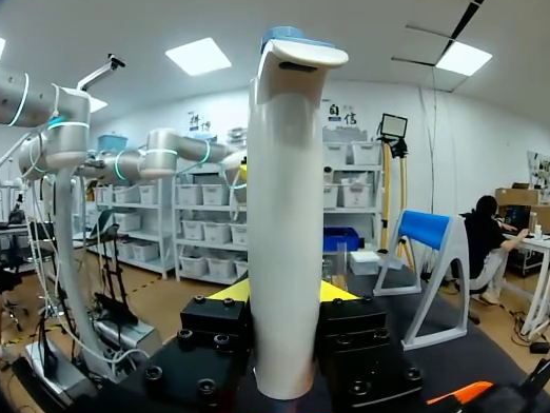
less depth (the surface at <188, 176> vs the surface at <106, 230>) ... The surface at <106, 230>
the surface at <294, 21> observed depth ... 5 ft
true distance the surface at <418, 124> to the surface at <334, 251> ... 7 ft
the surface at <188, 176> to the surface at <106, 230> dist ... 5 ft
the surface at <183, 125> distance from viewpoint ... 10 ft
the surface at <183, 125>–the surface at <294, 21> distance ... 7 ft
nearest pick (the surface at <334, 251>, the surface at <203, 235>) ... The surface at <334, 251>
